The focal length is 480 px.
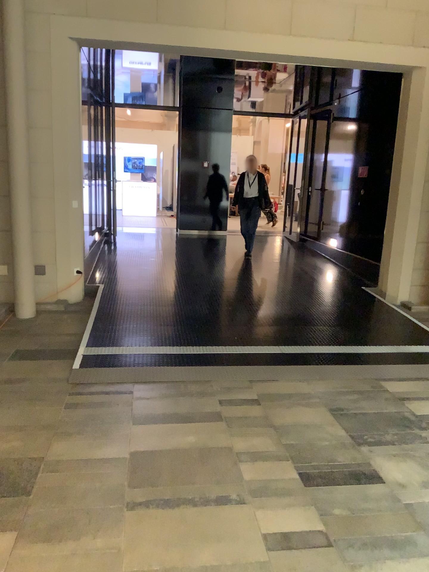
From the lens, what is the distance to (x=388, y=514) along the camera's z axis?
7.52 feet

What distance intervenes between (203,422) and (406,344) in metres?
2.51

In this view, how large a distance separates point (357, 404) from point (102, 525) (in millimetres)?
2012

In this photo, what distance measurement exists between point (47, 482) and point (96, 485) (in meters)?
0.25

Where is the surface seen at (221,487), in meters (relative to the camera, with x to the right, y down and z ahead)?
(0.03, 1.03, 2.43)

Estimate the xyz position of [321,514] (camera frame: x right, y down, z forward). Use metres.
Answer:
(0.50, 1.09, 2.27)

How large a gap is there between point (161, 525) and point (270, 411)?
131 cm

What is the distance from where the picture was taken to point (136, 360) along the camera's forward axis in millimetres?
4039

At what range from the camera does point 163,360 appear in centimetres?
408

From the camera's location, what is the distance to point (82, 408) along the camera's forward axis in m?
3.19

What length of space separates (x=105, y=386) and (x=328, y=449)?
5.46ft

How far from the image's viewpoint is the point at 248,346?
14.5ft

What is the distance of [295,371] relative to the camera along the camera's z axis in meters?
4.02

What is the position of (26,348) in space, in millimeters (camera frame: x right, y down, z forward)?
(-1673, 570, 4242)

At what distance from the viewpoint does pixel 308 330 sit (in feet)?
15.9

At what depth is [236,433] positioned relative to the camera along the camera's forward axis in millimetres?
2959

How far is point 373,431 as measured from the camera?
3059 millimetres

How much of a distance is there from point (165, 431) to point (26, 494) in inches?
34.6
